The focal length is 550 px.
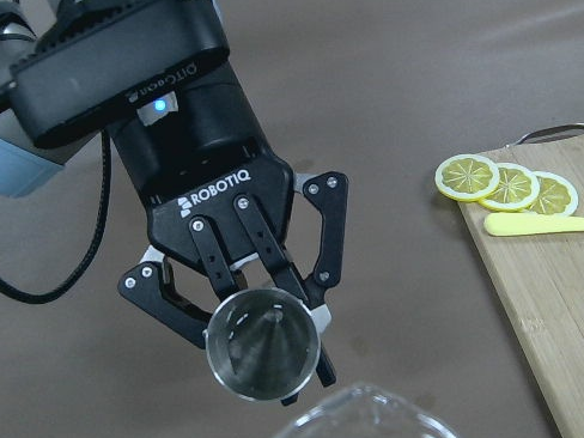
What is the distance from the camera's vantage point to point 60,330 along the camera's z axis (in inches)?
19.82

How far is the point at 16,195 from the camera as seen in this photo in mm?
362

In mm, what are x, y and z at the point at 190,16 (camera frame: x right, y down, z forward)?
(-41, -83, 228)

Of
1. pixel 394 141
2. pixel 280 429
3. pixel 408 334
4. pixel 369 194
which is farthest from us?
pixel 394 141

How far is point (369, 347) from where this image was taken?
1.491 ft

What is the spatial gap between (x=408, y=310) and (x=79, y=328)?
29.3 centimetres

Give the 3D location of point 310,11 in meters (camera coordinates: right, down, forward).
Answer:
(0.026, -0.285, 0.761)

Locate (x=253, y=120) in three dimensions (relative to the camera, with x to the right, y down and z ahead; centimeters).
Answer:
(-2.1, -5.3, 29.8)

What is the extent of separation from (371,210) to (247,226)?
10.78 inches

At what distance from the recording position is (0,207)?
60.8 centimetres

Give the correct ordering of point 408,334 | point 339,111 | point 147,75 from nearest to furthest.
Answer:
point 147,75 → point 408,334 → point 339,111

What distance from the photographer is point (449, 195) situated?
0.513m

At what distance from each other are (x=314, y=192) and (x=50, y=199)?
1.372ft

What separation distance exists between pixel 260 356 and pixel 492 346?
0.869 feet

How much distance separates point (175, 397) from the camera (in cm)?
45.1

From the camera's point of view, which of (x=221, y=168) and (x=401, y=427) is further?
(x=401, y=427)

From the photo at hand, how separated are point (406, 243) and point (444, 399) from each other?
0.482 feet

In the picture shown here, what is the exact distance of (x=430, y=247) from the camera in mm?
505

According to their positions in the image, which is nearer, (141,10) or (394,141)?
(141,10)

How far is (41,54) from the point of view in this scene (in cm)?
23.3

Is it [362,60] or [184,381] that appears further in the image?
[362,60]

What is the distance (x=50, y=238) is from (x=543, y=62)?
580mm

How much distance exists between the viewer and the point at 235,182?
29.2 cm
